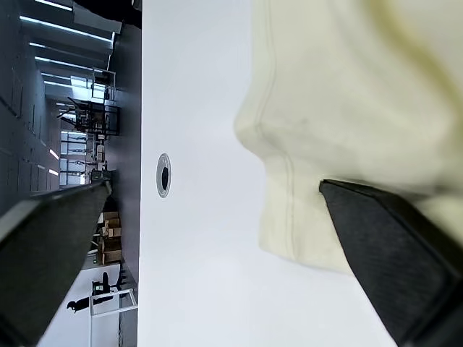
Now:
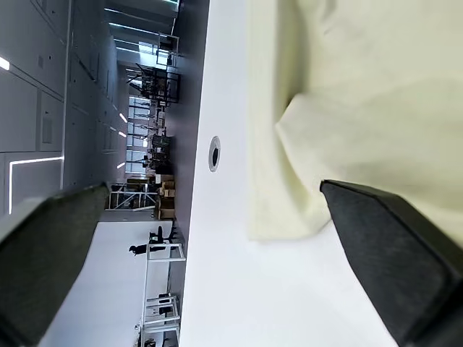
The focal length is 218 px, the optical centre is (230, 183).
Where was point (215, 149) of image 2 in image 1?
[165, 169]
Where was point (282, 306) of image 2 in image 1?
out of view
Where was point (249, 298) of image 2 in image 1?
out of view
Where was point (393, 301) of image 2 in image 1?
on the gripper
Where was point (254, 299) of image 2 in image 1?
out of view
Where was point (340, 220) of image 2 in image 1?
on the gripper
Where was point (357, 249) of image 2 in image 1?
on the gripper
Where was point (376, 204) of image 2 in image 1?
on the gripper
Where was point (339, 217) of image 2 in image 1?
on the gripper
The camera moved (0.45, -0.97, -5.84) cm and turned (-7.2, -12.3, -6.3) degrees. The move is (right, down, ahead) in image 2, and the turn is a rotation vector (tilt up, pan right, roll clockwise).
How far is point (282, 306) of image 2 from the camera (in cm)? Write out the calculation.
Match in image 1: out of view, so can't triangulate
Depth by eye ≈ 19.2 cm
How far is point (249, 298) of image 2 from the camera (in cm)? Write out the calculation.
Match in image 1: out of view, so can't triangulate
Depth by eye ≈ 25.6 cm
